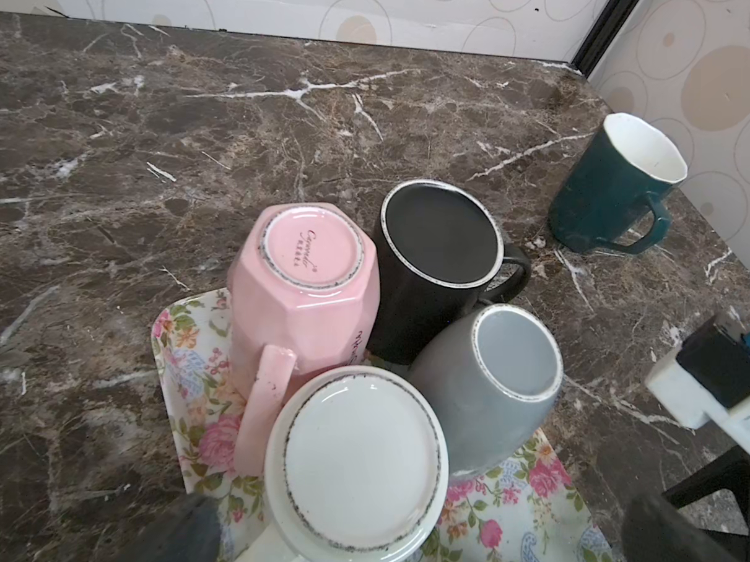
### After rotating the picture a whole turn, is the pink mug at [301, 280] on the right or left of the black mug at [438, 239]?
left

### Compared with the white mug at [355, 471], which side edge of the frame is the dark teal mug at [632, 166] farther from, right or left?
left

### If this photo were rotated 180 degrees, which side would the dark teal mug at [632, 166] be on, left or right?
left

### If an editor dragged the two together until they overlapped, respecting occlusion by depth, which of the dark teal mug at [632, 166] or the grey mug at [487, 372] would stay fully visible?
the grey mug

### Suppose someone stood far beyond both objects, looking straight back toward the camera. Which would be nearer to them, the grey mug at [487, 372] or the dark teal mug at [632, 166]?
the dark teal mug

